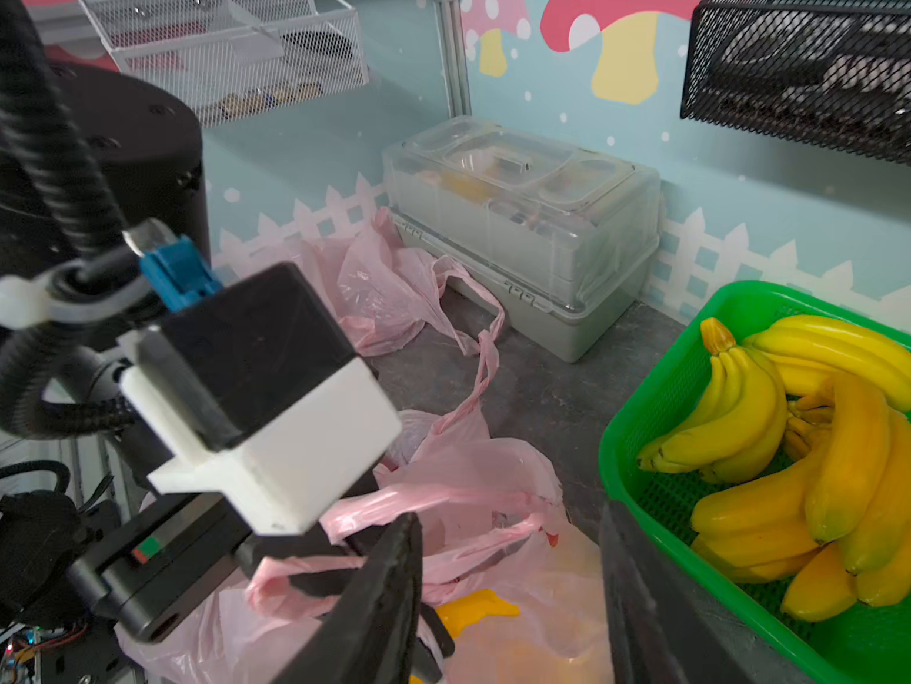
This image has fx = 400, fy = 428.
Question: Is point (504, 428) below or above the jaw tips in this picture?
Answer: Above.

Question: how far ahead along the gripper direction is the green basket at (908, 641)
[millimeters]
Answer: 102 mm.

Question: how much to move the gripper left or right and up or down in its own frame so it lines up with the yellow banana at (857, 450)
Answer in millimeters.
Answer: 285 mm right / 145 mm down.

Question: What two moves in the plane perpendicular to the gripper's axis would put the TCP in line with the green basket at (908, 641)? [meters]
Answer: 0.295 m right / 0.240 m down.

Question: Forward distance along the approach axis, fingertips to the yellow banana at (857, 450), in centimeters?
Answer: 18.4 cm.

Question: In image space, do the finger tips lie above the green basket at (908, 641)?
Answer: Yes.

